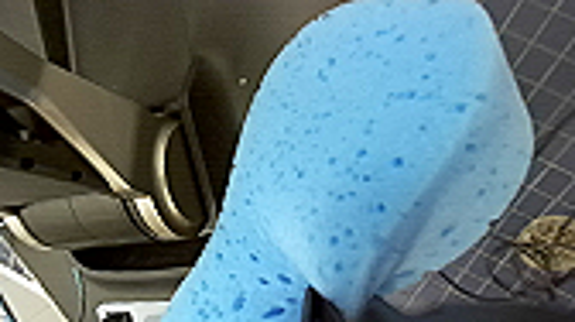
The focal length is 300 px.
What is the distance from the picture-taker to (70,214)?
279 millimetres

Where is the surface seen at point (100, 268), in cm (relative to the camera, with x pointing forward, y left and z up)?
(36.2, 21.7, -12.8)

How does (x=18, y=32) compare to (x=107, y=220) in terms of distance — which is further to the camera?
(x=18, y=32)

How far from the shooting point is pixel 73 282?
407 mm

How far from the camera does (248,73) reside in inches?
12.22

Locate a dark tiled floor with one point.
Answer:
(535,111)

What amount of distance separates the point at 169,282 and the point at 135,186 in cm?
15.8

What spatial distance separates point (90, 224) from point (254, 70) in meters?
0.219

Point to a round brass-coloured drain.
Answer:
[549, 244]

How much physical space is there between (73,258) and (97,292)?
0.062 m

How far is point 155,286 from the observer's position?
1.183 ft

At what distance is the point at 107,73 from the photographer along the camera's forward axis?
0.378 metres

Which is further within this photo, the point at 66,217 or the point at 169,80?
the point at 169,80

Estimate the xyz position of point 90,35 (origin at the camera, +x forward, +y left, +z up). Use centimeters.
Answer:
(38.0, 24.2, 16.3)

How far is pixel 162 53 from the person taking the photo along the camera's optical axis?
35.7 centimetres

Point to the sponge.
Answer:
(378, 162)

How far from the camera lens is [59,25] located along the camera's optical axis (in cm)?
37.8

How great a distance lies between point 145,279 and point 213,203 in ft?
0.471

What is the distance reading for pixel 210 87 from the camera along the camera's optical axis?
30.8 centimetres
